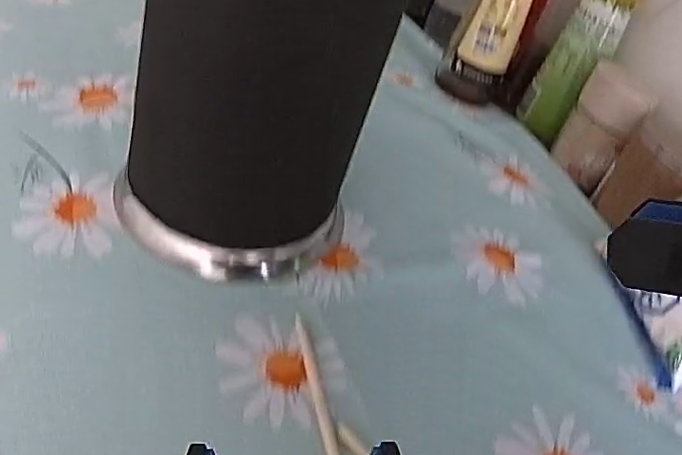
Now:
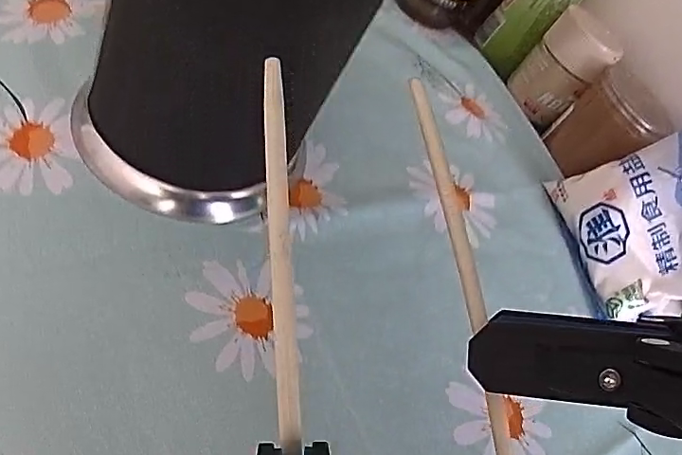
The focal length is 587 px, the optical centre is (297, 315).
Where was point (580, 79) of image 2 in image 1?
[618, 133]
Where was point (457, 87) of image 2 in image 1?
[499, 159]
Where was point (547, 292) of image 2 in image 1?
[602, 346]
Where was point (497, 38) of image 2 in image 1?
[536, 109]
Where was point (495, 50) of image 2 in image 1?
[536, 121]
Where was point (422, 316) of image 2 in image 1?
[465, 372]
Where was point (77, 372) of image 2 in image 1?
[101, 414]
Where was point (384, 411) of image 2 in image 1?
out of view
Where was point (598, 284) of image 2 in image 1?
[655, 335]
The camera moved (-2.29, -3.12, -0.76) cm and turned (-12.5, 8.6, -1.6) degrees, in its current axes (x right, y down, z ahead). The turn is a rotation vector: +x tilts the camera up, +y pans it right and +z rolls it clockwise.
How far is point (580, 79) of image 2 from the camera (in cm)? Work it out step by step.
Match in image 1: (618, 133)
Lens distortion: too large to triangulate
Depth by eye ≈ 35.7 cm
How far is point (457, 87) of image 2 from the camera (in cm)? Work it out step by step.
Match in image 1: (499, 159)
Lens distortion: too large to triangulate
Depth by eye ≈ 39.6 cm
